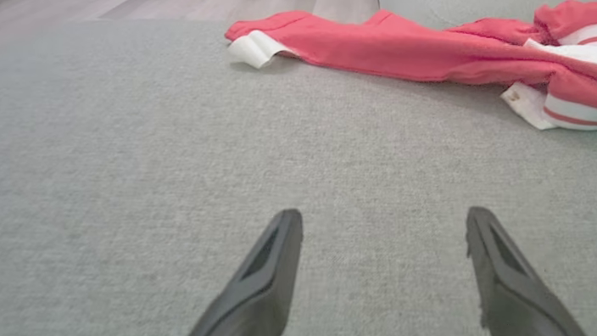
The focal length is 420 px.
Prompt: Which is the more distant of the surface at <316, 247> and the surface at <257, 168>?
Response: The surface at <257, 168>.

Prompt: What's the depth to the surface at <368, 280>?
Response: Around 16.4 cm.

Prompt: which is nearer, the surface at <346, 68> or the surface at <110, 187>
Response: The surface at <110, 187>.

